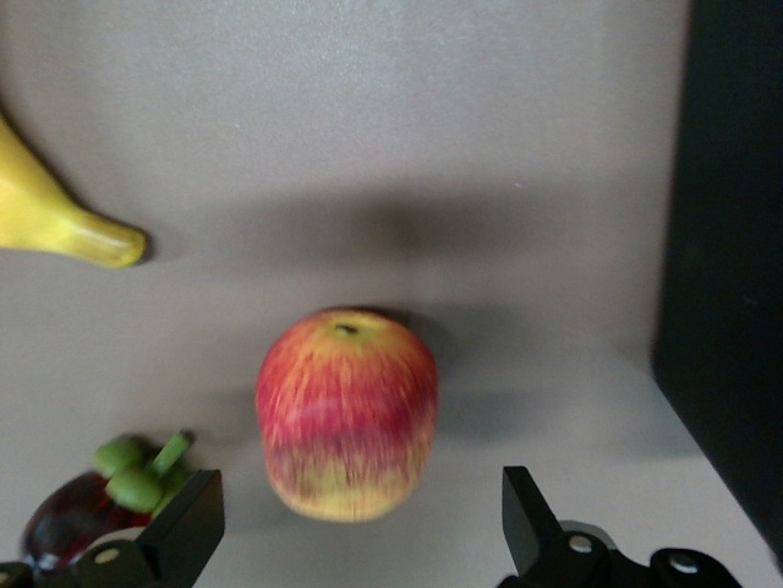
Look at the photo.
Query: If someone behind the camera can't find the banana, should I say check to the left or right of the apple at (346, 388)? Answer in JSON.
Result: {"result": "left"}
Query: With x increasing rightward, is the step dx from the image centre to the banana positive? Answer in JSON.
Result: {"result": "no"}
